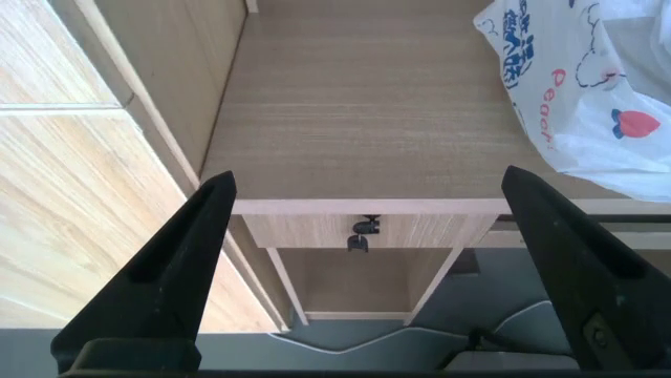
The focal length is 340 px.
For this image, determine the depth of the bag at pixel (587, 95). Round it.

around 26 centimeters

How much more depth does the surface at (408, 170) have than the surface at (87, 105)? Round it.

around 11 centimeters

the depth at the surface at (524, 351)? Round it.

around 90 centimeters

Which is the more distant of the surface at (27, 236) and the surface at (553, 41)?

the surface at (27, 236)

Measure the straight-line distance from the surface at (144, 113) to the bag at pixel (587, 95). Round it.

around 34 centimeters

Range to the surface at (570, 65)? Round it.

around 28 centimeters

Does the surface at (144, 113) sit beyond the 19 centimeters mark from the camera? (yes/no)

yes

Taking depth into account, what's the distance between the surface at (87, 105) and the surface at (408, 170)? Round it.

around 28 centimeters

